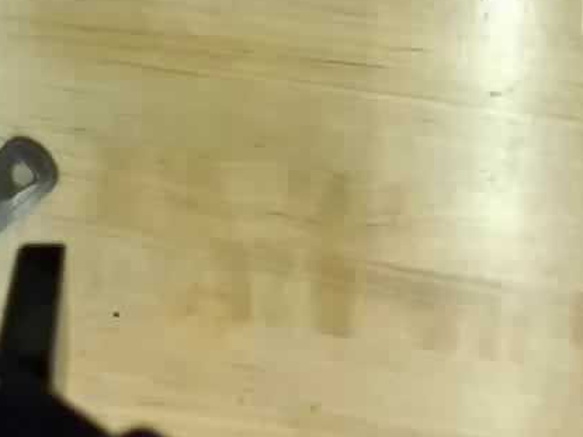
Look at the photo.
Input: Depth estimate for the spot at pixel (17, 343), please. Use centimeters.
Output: 12.3 cm
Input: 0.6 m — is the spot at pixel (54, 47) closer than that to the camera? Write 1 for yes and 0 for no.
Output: 1
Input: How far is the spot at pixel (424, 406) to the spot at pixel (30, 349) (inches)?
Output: 9.4 in
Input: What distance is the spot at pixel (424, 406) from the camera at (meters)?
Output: 0.346 m
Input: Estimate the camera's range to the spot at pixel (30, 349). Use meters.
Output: 0.123 m
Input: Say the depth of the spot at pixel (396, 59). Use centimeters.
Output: 31.9 cm
